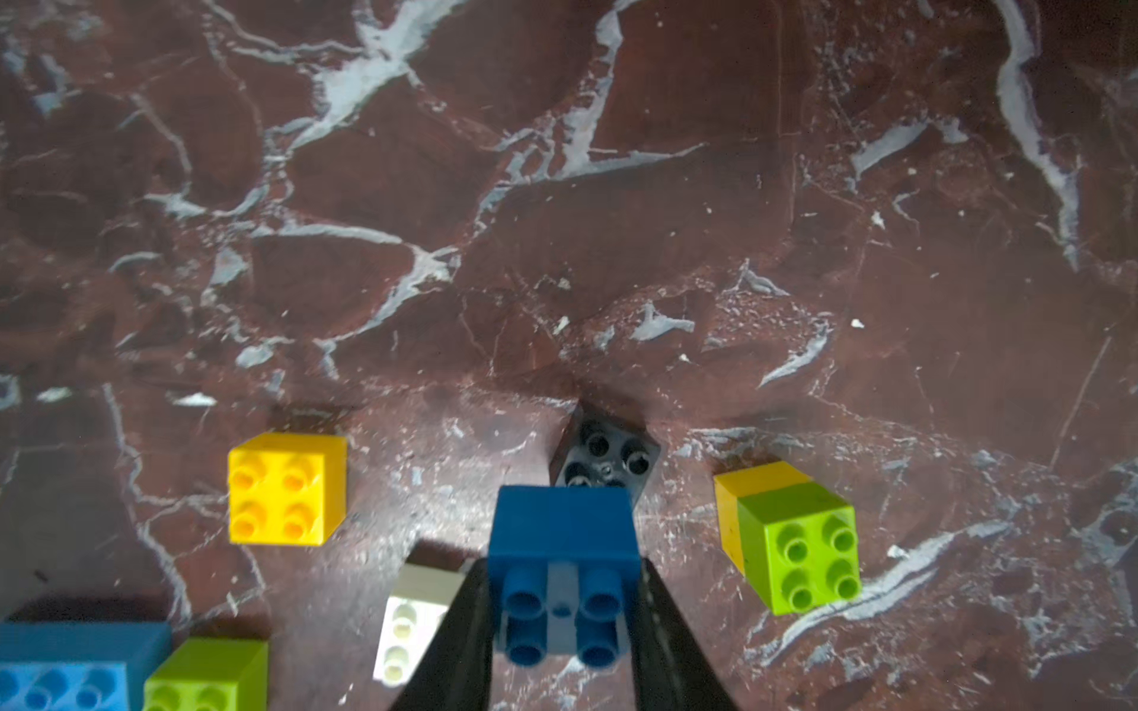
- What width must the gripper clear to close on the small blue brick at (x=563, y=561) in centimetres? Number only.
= 3.1
